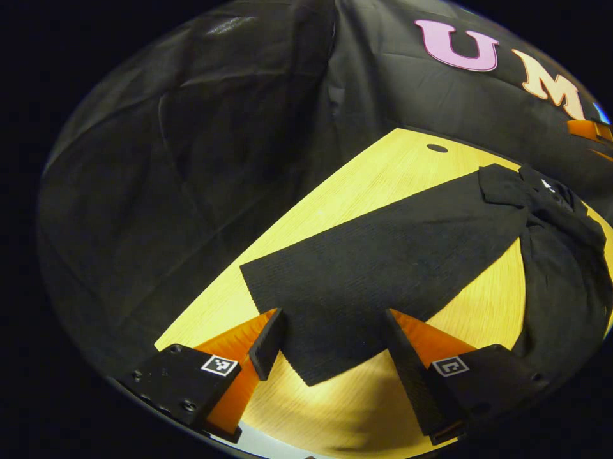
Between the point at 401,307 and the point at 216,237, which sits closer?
the point at 401,307

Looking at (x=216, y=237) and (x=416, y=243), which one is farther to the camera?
(x=216, y=237)

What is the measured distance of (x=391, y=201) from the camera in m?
0.204

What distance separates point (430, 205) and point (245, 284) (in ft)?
0.683

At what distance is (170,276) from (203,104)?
0.368 metres

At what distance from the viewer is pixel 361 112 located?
2.119ft

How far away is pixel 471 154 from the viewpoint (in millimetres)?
326

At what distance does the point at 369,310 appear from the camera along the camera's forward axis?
12.2 centimetres

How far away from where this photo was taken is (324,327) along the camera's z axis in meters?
0.119

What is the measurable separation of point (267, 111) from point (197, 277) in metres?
0.449

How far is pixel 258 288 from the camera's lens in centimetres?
14.8

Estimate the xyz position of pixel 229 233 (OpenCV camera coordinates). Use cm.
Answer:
(-17.4, 0.8, 43.2)

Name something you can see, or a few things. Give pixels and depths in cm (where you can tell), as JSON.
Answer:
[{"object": "light wooden table", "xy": [374, 178], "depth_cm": 24.1}, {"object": "black garment", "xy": [412, 255], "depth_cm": 15.0}, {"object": "collar", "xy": [550, 189]}]

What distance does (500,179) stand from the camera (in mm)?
222

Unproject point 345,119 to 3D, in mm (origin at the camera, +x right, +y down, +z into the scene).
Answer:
(136, -488, 669)

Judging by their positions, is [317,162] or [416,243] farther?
[317,162]

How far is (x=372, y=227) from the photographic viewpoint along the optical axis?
7.05 inches

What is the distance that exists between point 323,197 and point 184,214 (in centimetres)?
26.9
